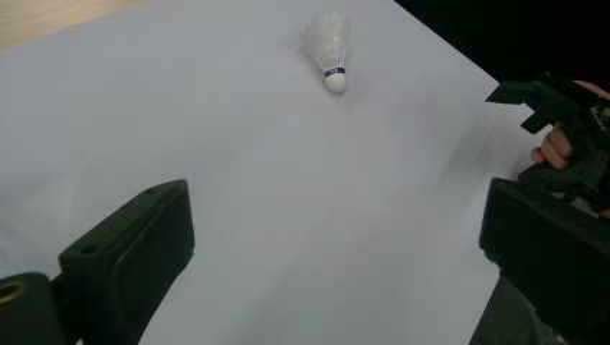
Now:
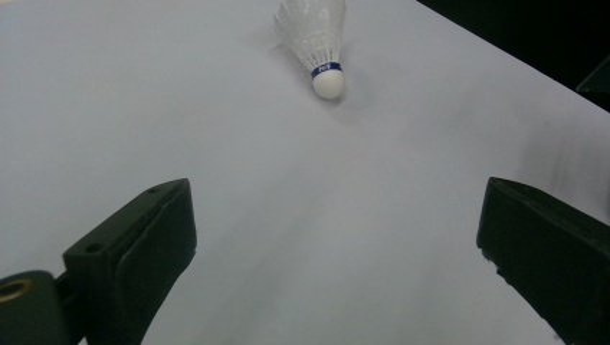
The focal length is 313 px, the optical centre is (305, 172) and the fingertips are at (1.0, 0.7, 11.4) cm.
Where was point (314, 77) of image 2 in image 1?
[326, 77]
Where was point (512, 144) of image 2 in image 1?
[456, 131]
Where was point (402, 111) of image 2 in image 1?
[384, 102]
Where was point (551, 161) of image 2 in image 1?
[481, 143]
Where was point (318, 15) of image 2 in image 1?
[331, 35]
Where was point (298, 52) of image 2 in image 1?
[316, 57]
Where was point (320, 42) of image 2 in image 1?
[331, 53]
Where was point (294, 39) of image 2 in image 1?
[314, 48]
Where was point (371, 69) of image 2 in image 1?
[366, 70]
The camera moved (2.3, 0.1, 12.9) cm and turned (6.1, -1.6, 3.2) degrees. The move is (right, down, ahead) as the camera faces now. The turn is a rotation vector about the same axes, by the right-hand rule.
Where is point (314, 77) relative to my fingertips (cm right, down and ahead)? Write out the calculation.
Match in image 1: (326, 77)
Lens distortion: small
Corrected for the turn = (326, 77) rotated by (-6.1, 1.6, -3.2) degrees = (330, 111)
Disparity in y = 111 − 77 = 34 px
Pixels from centre = 111 − 172 = -61 px
Depth = (focal length × move down − pixels from centre × move ahead) / disparity = (313 × 0.1 − (-61) × 12.9) / 34 = (31.3 − (-786.9)) / 34 = 818.2 / 34 = 24.1 cm
Right of the camera = (x − centre x) × depth / focal length = (314 − 305) × 24.1 / 313 = 0.7 cm
Down from the camera = (y − centre y) × depth / focal length = (77 − 172) × 24.1 / 313 = -7.3 cm
Offset = (right, down, depth) − fingertips = (0.7, -7.3, 24.1) − (1.0, 0.7, 11.4) = (-0.3, -8.0, 12.7) cm
Would closing now pinch that exact spot? no
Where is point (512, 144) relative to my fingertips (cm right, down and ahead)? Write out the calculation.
Match in image 1: (456, 131)
Lens distortion: small
Corrected for the turn = (456, 131) rotated by (-6.1, 1.6, -3.2) degrees = (464, 156)
Disparity in x = 464 − 512 = -48 px
Pixels from centre = 464 − 305 = 159 px
Depth = (focal length × move right − pixels from centre × move ahead) / disparity = (313 × 2.3 − 159 × 12.9) / (-48) = (719.9 − 2051.1) / (-48) = -1331.2 / (-48) = 27.7 cm
Right of the camera ≈ 18.5 cm
Down from the camera ≈ -2.5 cm
Offset = (right, down, depth) − fingertips = (18.5, -2.5, 27.7) − (1.0, 0.7, 11.4) = (17.5, -3.2, 16.3) cm
Would closing now pinch that exact spot? no
